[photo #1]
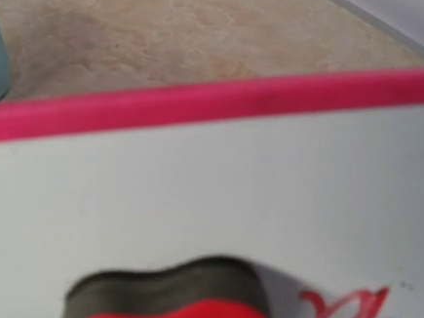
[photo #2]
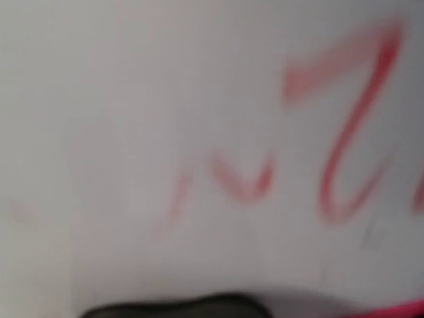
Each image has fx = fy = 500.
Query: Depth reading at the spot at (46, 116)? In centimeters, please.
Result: 5.9 centimeters
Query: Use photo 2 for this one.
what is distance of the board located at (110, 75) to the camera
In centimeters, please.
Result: 5.6 centimeters
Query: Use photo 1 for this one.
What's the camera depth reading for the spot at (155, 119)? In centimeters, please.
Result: 7.9 centimeters
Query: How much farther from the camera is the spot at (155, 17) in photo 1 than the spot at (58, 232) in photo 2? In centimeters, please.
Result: 42.3 centimeters
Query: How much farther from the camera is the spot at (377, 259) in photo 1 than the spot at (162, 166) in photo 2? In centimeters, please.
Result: 2.7 centimeters
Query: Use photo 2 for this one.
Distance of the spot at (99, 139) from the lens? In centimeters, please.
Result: 6.3 centimeters
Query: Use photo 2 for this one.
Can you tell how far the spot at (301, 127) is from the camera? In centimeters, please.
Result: 6.5 centimeters
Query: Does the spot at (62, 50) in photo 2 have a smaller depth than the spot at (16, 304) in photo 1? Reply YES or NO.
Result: YES
